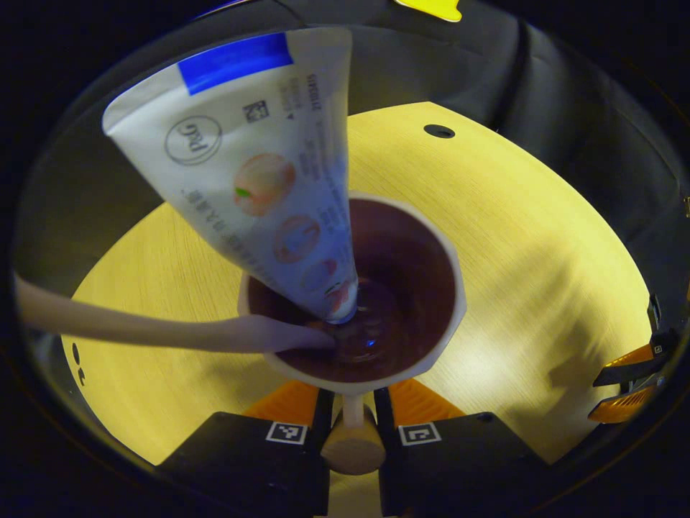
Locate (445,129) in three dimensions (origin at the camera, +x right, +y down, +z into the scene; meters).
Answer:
(0.181, -0.272, 0.331)

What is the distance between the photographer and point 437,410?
0.249 ft

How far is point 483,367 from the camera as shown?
0.156m

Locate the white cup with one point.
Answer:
(450, 288)

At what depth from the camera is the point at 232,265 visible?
222 mm

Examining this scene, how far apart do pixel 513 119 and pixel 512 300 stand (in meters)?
0.724

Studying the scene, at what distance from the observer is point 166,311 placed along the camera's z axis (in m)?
0.199

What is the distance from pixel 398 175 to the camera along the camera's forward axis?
0.269 meters

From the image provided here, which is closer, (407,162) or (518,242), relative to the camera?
(518,242)

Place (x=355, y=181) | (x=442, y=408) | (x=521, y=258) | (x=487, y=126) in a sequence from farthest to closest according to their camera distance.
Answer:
(x=487, y=126) > (x=355, y=181) > (x=521, y=258) > (x=442, y=408)

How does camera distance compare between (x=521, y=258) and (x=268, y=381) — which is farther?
(x=521, y=258)

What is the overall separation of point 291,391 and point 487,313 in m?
0.183

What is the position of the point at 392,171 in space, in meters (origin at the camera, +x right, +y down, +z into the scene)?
(0.059, -0.128, 0.273)

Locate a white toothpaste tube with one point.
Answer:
(256,165)

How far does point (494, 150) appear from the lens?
30.5 cm

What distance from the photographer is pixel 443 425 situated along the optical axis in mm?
60

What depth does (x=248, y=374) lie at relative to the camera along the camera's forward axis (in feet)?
0.544

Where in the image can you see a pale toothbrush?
(134, 327)

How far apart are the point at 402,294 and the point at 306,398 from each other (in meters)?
0.090

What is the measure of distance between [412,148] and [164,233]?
0.391 m
